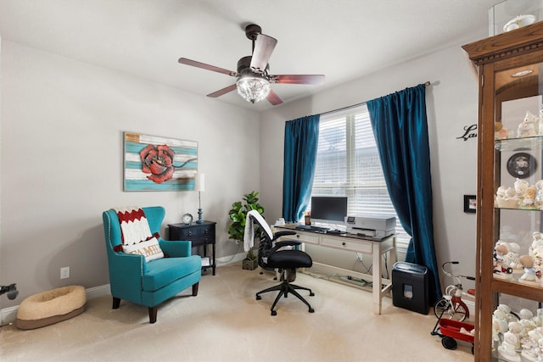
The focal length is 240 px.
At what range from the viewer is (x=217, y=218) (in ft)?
13.4

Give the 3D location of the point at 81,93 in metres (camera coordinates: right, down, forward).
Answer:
(-2.19, -1.01, 2.83)

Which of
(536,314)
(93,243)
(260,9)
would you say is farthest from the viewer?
(93,243)

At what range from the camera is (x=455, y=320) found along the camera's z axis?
2.27m

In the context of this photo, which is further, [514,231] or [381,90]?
[381,90]

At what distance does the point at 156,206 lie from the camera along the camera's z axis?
10.7ft

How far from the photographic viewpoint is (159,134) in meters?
3.43

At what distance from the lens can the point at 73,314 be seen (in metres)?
2.39

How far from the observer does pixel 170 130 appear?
11.6ft

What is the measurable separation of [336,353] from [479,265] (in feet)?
3.95

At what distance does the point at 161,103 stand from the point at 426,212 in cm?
361

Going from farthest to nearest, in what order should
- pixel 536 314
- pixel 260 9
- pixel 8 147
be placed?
1. pixel 8 147
2. pixel 260 9
3. pixel 536 314

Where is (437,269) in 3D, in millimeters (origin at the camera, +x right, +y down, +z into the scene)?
(1741, 926, 2570)

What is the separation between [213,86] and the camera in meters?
3.54

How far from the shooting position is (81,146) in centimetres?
282

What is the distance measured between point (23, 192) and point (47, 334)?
1.39 m

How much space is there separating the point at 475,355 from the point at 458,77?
8.12 feet

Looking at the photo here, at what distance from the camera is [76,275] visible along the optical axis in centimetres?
278

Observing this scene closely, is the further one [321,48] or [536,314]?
[321,48]

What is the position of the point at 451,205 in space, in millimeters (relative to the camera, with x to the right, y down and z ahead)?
(1878, 256, 2551)

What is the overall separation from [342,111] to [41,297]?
4063mm

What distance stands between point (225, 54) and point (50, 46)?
1.78 metres
